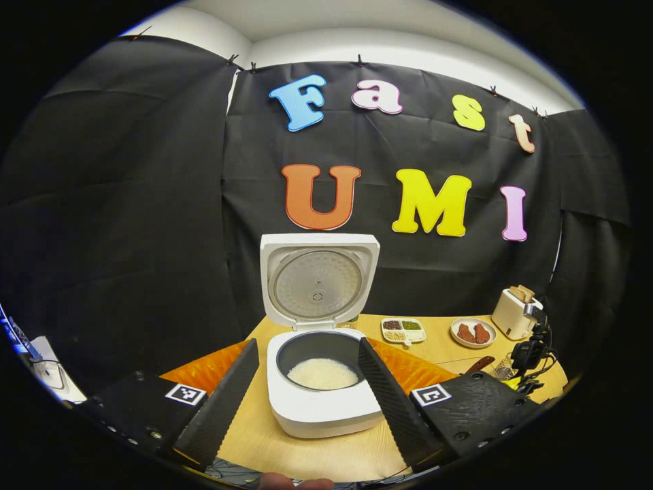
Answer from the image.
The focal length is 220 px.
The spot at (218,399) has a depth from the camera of 6.2 cm.
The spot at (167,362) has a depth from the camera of 56.3 cm.
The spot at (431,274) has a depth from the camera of 87.9 cm.
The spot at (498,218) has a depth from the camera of 75.3 cm.
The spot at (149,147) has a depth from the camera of 48.1 cm.
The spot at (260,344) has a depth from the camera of 57.1 cm.
